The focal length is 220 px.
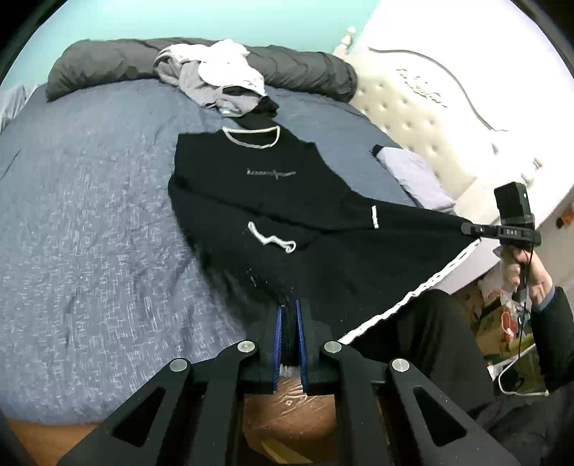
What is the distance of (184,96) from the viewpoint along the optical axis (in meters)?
0.671

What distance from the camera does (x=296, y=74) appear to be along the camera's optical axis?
3.219 feet

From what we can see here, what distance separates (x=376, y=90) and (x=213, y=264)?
133.6 cm

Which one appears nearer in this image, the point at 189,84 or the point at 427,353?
the point at 427,353

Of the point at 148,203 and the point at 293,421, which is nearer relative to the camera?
the point at 148,203

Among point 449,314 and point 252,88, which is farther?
point 252,88

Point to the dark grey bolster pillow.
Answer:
(108, 61)

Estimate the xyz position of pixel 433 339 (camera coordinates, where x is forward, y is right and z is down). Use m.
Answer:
(0.340, 0.283, 0.185)

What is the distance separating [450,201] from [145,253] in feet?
3.296

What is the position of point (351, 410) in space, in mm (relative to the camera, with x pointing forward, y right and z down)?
(46, 17, 45)

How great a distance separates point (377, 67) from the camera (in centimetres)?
96.6

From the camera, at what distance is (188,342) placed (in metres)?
0.261

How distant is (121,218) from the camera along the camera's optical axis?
1.049ft

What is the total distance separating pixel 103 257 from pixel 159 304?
128 millimetres

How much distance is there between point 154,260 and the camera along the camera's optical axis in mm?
305

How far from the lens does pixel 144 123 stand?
1.622 ft

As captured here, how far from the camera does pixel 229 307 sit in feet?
1.029

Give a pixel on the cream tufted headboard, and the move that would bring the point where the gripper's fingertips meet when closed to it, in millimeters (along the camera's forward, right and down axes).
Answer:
(413, 118), offset (762, 648, -688)

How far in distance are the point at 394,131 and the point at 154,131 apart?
113.8 centimetres
